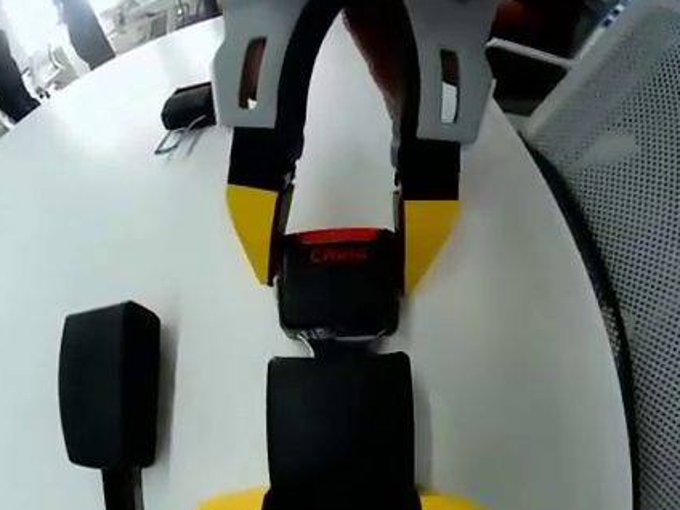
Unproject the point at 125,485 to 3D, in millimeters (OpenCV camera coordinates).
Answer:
(-98, 96, 103)

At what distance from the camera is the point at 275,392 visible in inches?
4.07

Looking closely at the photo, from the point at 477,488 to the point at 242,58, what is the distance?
0.621 feet

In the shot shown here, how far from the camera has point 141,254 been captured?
179 millimetres

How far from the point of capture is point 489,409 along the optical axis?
0.12 meters

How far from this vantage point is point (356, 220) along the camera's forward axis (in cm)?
17.8

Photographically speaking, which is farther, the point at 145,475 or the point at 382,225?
the point at 382,225

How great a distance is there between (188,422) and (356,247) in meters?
0.11

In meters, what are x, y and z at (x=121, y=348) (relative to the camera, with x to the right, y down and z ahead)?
(-0.093, 0.035, 0.117)

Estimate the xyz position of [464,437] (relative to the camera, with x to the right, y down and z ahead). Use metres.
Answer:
(0.052, 0.072, 0.117)

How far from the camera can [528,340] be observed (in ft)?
0.45

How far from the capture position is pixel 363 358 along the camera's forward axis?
0.350 feet

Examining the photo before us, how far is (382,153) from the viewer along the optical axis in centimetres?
20.6

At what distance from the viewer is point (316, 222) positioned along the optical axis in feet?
0.59

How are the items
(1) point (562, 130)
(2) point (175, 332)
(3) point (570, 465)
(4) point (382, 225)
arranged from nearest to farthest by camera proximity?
(3) point (570, 465)
(2) point (175, 332)
(4) point (382, 225)
(1) point (562, 130)

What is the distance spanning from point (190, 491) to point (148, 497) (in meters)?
0.03

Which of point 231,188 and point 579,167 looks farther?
point 579,167

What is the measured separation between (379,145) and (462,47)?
0.12 meters

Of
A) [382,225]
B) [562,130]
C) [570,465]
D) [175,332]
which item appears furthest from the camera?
[562,130]

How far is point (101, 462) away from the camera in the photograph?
0.324 ft

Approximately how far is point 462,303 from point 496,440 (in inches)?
2.50

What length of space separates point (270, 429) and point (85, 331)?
0.10 metres

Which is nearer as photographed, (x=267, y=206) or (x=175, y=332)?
(x=267, y=206)
